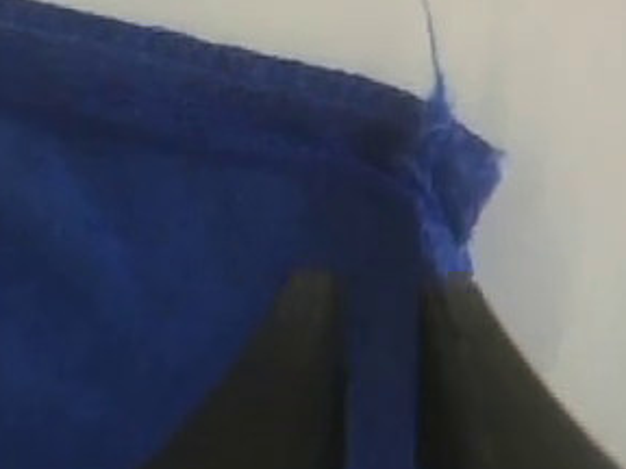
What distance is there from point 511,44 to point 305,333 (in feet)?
0.350

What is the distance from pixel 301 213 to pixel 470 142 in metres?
0.033

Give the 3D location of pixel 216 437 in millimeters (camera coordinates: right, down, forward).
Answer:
(-7, 15, 86)

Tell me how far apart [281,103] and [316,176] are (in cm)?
1.5

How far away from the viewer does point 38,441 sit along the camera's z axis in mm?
195

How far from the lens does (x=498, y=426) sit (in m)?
0.087

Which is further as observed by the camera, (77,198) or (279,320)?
(77,198)

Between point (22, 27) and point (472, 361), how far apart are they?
0.136 meters

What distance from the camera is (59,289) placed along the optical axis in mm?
197

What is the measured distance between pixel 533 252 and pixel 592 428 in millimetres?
31

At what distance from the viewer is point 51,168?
0.200 metres

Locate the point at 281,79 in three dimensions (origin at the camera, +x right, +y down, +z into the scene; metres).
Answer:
(-0.006, -0.029, 0.197)

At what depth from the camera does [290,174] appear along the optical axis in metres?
0.195

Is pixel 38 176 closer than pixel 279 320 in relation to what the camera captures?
No

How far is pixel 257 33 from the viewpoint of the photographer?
0.199m

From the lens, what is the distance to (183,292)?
0.195 m

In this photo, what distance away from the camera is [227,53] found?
0.198 metres

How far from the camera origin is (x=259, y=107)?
19.6 cm

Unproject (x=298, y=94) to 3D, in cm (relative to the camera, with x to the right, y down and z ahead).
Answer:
(-0.3, -2.6, 19.6)

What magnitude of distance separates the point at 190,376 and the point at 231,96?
5.0 cm

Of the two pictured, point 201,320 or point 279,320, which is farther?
point 201,320
